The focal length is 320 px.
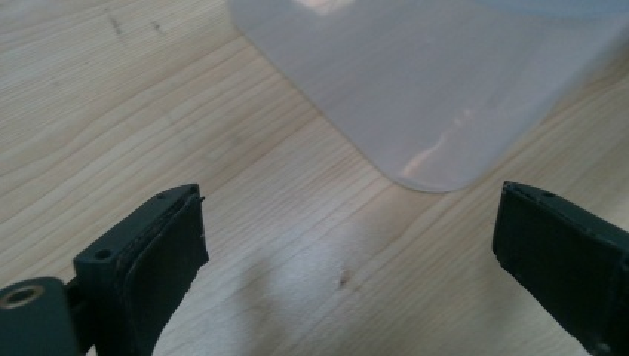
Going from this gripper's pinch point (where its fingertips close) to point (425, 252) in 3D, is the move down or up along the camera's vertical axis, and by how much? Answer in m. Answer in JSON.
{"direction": "down", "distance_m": 0.022}

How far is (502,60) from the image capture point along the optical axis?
16.5cm

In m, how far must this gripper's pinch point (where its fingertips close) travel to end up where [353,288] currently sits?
0.035

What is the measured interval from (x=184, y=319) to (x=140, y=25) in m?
0.174

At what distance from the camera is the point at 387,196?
0.447 ft

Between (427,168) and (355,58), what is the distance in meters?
0.073

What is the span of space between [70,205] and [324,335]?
12.5 centimetres

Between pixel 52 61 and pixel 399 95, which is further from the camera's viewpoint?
pixel 52 61

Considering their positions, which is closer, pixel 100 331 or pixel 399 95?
pixel 100 331

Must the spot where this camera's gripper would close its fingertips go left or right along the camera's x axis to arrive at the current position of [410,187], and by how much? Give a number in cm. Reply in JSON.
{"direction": "right", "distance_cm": 3.1}

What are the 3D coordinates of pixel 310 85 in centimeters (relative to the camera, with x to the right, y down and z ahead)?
(-0.2, -4.8, 16.5)

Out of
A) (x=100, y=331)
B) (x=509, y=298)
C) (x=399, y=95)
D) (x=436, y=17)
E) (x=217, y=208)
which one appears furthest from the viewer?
(x=436, y=17)

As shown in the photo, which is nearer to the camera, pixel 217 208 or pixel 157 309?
pixel 157 309

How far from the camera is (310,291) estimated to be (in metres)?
0.122

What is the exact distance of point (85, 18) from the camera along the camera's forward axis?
7.88 inches

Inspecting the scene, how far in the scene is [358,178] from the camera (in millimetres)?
141

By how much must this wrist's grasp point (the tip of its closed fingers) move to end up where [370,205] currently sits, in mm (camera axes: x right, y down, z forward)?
(13, 4, 21)

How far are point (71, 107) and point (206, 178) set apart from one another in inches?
3.61

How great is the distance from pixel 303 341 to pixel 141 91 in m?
0.148

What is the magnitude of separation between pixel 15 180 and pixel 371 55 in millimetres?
186

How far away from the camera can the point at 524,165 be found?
13.9 cm

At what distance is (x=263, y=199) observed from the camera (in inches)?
5.48

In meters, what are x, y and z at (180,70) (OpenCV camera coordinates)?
(-0.074, -0.059, 0.176)

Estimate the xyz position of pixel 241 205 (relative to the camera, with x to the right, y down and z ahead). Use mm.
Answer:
(-32, 12, 139)

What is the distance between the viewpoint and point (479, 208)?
0.432 feet

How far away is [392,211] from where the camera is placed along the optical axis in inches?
5.25

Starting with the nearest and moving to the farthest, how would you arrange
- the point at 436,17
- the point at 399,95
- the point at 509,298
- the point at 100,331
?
the point at 100,331 < the point at 509,298 < the point at 399,95 < the point at 436,17
